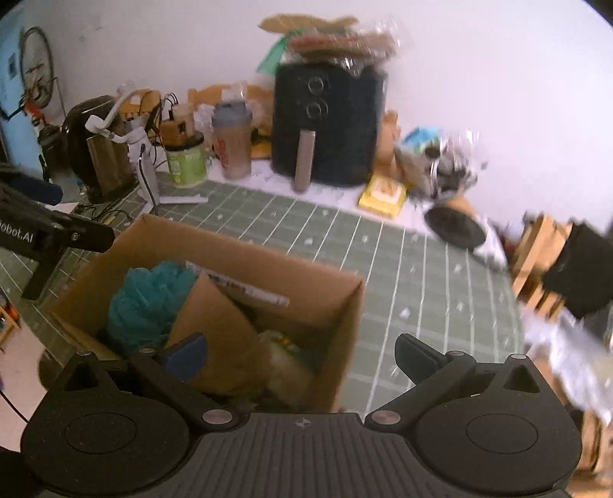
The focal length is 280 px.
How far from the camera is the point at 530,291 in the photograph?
522 mm

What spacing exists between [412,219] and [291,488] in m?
0.636

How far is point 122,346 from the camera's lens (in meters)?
0.235

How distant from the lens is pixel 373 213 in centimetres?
61.0

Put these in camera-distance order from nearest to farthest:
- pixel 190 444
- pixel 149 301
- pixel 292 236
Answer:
1. pixel 190 444
2. pixel 149 301
3. pixel 292 236

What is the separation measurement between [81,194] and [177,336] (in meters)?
0.719

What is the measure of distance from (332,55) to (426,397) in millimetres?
573

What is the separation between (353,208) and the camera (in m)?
0.616

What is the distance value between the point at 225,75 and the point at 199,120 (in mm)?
417

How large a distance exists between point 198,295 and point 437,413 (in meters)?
0.213

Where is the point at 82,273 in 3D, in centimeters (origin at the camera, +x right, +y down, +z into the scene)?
(-22.1, 0.7, 22.8)

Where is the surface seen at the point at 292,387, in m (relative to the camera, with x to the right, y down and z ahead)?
(-0.011, 0.132, 0.296)

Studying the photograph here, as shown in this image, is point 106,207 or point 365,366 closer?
point 365,366

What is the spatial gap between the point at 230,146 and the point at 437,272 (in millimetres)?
512

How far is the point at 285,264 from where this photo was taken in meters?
0.267

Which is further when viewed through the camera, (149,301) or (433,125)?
(433,125)

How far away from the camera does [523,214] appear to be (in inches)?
31.33

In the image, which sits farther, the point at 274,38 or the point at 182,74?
the point at 182,74

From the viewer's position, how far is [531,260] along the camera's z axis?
0.470 meters

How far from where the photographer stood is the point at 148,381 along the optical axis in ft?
0.227

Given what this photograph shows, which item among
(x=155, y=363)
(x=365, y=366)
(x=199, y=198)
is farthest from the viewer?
(x=199, y=198)

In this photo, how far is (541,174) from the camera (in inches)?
26.68

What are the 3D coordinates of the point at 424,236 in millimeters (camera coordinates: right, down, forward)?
(257, -62, 563)
